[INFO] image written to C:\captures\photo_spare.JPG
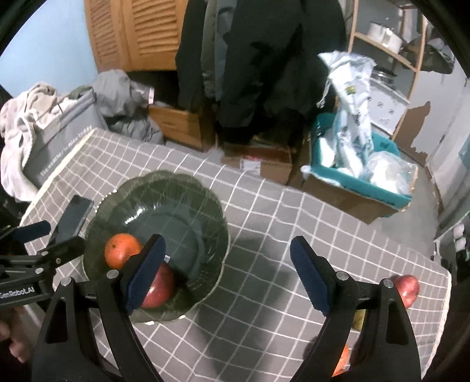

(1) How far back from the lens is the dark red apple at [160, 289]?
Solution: 0.192m
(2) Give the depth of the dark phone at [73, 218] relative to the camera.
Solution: 0.289m
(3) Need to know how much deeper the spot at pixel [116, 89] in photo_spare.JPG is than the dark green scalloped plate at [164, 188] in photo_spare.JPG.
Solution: 0.253m
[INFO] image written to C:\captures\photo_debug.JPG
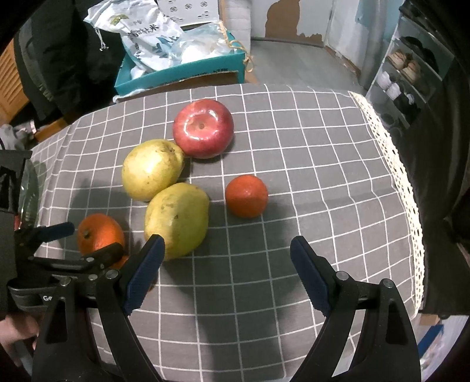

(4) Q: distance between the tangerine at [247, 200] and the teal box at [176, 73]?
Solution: 0.389m
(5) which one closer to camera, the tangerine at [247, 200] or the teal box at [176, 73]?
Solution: the tangerine
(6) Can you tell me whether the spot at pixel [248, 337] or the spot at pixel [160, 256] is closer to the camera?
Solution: the spot at pixel [160, 256]
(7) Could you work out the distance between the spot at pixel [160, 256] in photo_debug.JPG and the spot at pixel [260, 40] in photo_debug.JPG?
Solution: 1.709m
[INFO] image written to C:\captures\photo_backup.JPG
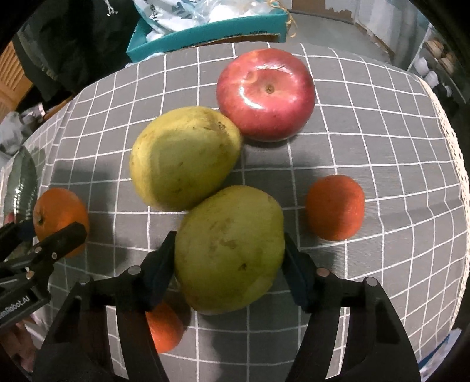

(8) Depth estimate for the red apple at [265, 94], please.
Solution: 0.101m
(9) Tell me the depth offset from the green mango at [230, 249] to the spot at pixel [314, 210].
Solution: 0.029m
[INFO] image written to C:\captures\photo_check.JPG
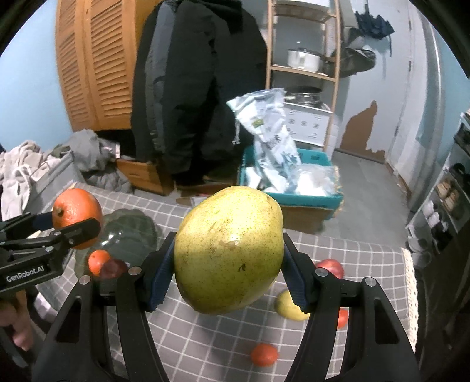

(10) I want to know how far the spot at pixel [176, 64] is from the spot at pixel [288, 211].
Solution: 0.612m
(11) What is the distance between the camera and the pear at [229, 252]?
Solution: 0.076m
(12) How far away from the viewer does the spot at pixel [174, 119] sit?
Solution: 0.545m
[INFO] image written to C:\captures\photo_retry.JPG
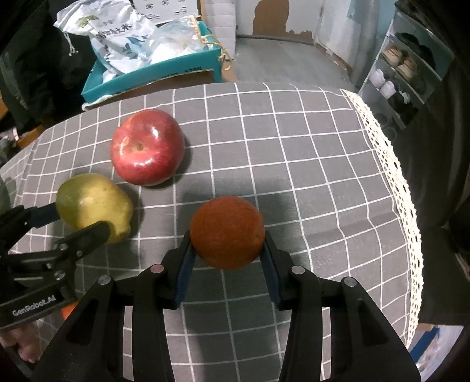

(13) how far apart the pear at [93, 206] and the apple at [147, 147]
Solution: 0.067m
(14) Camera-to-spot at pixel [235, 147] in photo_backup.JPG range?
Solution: 0.100m
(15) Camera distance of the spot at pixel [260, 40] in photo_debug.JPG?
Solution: 1.140m
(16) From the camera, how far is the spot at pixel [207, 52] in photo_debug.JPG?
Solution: 0.385m
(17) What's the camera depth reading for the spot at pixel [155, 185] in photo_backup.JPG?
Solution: 0.093m
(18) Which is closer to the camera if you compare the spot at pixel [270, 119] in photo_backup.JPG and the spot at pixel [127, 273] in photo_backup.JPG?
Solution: the spot at pixel [127, 273] in photo_backup.JPG
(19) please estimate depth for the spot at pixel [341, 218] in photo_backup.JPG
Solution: 0.093m
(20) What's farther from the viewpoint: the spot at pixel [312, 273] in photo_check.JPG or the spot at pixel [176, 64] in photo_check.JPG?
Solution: the spot at pixel [176, 64] in photo_check.JPG
